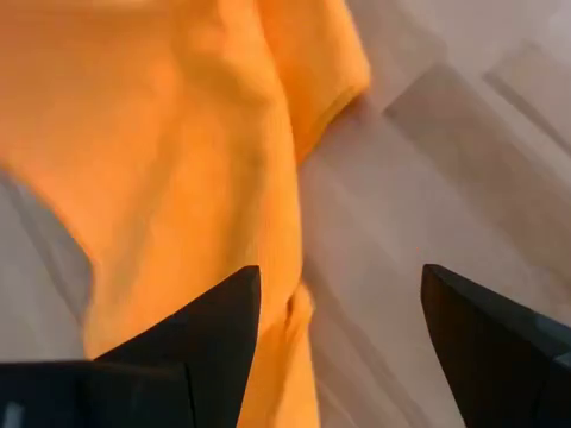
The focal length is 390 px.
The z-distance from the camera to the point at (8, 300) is 11.3in.
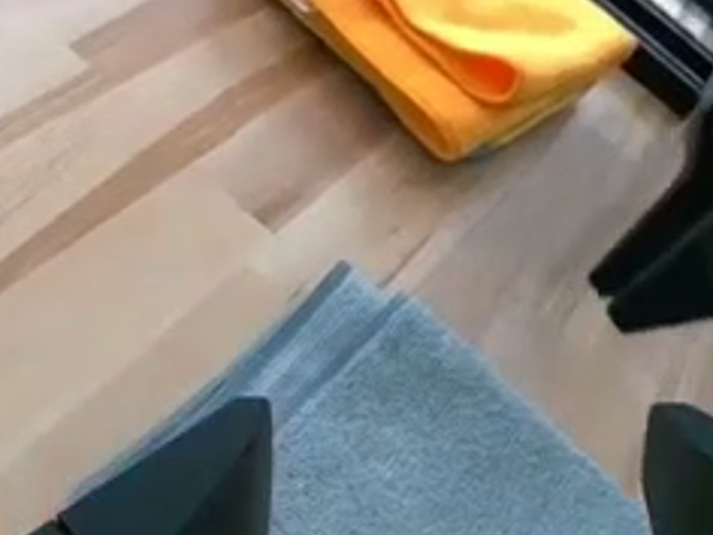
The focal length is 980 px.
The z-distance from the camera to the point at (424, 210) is 17.4in.
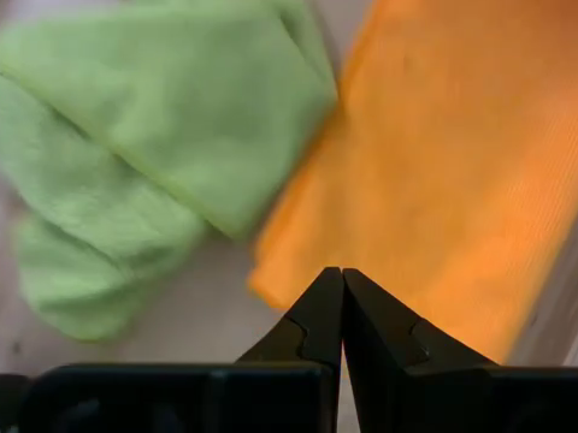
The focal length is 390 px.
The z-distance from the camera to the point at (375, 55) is 8.5in.
